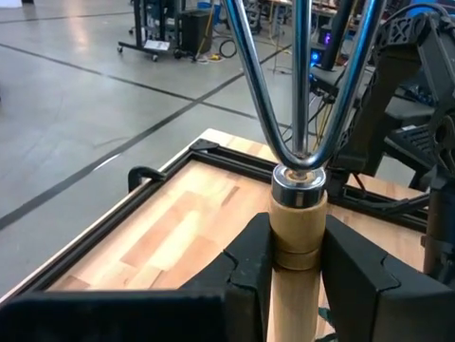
Operator: Quick one: depth of the metal ferrule at x=298, y=193? Roughly is fine. Use a full sentence.
Robot: By my estimate, the metal ferrule at x=298, y=193 is 9 cm from the camera.
